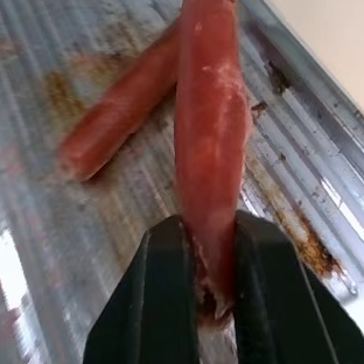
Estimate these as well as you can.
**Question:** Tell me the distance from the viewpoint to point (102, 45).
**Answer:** About 182 millimeters

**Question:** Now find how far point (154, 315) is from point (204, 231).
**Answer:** About 26 millimeters

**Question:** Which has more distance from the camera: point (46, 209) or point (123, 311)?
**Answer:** Point (46, 209)

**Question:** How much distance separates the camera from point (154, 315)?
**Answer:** About 65 millimeters

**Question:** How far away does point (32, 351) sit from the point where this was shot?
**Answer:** About 119 millimeters

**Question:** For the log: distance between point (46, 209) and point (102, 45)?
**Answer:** About 75 millimeters

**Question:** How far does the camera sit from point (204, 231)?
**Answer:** About 88 millimeters

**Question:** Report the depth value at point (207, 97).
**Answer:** About 103 millimeters

